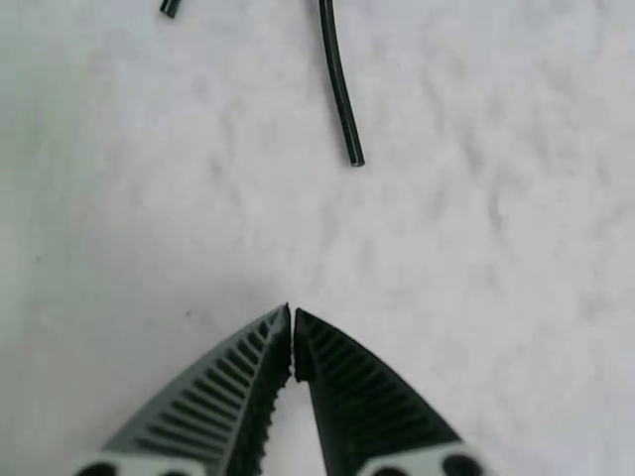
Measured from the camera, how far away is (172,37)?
0.174m

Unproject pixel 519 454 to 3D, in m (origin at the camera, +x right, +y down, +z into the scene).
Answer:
(0.079, 0.082, 0.167)

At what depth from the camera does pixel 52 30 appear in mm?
173

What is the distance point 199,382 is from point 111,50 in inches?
5.42

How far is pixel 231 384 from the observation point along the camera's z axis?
0.096 meters

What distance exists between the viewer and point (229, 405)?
0.092m

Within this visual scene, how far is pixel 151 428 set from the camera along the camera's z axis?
0.086 metres

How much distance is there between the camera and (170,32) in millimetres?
174

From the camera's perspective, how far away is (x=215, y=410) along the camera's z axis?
0.297ft

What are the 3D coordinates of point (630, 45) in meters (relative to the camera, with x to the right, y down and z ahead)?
(0.129, -0.075, 0.179)

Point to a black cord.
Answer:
(343,98)

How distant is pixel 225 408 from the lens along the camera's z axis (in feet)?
0.299
